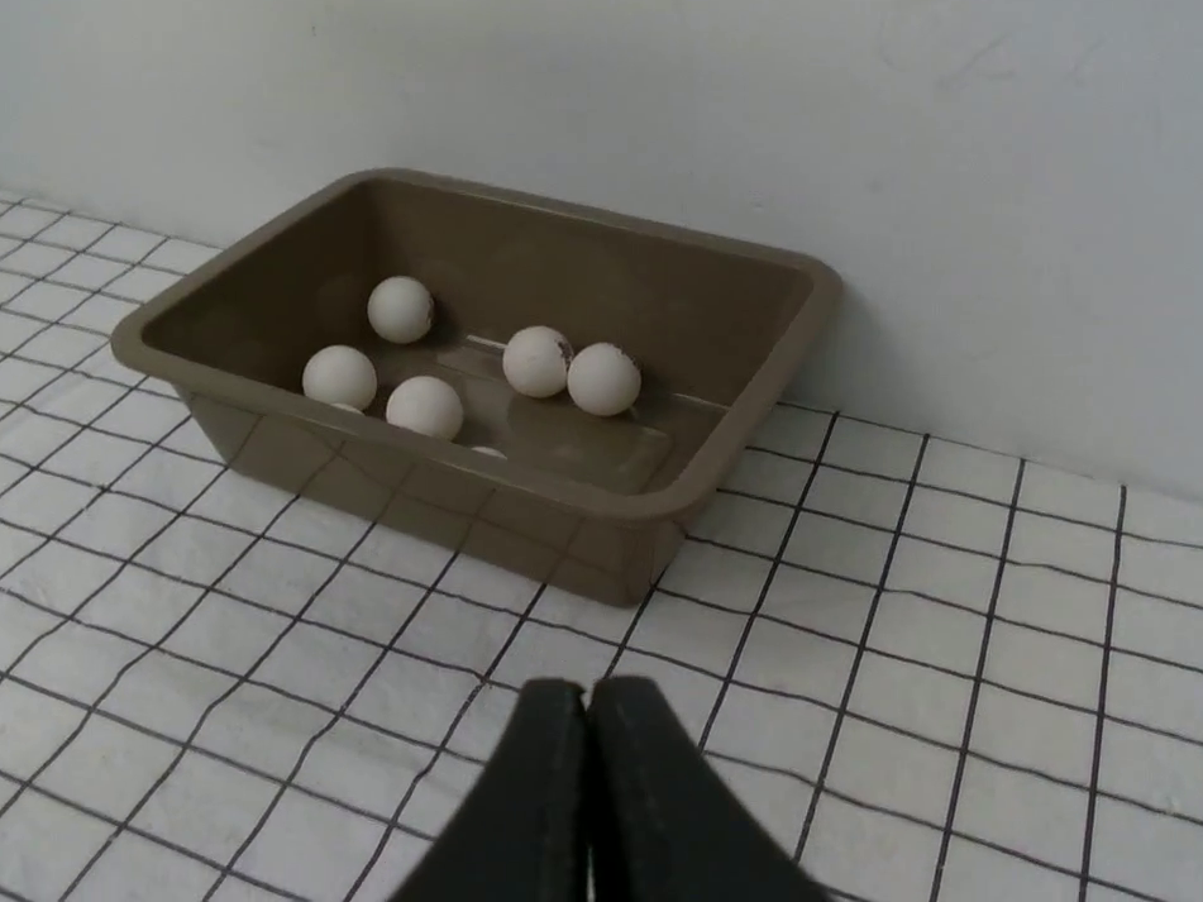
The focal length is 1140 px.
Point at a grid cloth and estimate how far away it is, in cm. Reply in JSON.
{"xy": [106, 678], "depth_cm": 51.0}
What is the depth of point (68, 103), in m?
0.81
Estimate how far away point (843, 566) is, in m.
0.55
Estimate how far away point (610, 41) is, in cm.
58.4
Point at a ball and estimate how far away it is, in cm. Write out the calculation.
Position in the image: (602, 378)
Endpoints: (570, 364), (636, 397)
Apparent size = sqrt((636 - 570)^2 + (397 - 364)^2) = 74 px
True size: about 4.1 cm
Distance from the camera = focal length * true size / apparent size = 1140 * 4.1 / 74 = 63.2 cm
